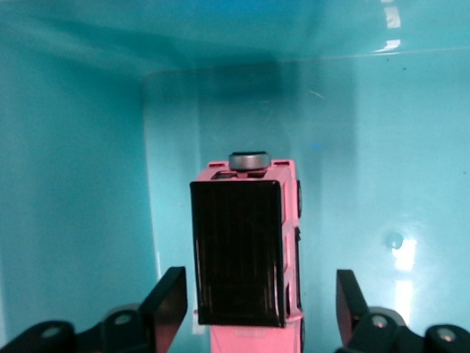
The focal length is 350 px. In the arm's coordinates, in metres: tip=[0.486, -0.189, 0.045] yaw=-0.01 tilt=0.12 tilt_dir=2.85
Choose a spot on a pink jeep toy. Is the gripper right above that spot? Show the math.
Pink jeep toy: at (246, 196)
Spot straight below the gripper: (263, 284)
Gap right in the picture ≈ -0.004 m
Gap up in the picture ≈ 0.044 m
Picture right, in the arm's axes = (cos(yaw), sin(yaw)) = (cos(-0.01), sin(-0.01)) = (1.000, -0.010)
Picture up, in the arm's axes = (-sin(yaw), cos(yaw)) = (0.010, 1.000)
Move = gap right × picture right + gap up × picture up = -0.004 × (1.000, -0.010) + 0.044 × (0.010, 1.000) = (-0.004, 0.044) m
New position = tip + move = (0.486, -0.189) + (-0.004, 0.044) = (0.482, -0.145) m
Distance to move = √((-0.004)² + 0.044²) = 0.044 m
Lined up (within 0.02 m)? 0.044 ≥ 0.02, so no
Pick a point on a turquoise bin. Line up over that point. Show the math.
Turquoise bin: at (400, 67)
Spot straight below the gripper: (263, 284)
Gap right in the picture ≈ 0.072 m
Gap up in the picture ≈ 0.108 m
Picture right, in the arm's axes = (cos(yaw), sin(yaw)) = (cos(-0.01), sin(-0.01)) = (1.000, -0.010)
Picture up, in the arm's axes = (-sin(yaw), cos(yaw)) = (0.010, 1.000)
Move = gap right × picture right + gap up × picture up = 0.072 × (1.000, -0.010) + 0.108 × (0.010, 1.000) = (0.073, 0.107) m
New position = tip + move = (0.486, -0.189) + (0.073, 0.107) = (0.559, -0.082) m
Distance to move = √(0.073² + 0.107²) = 0.130 m
Lined up before moving (within 0.02 m)? 0.130 ≥ 0.02, so no
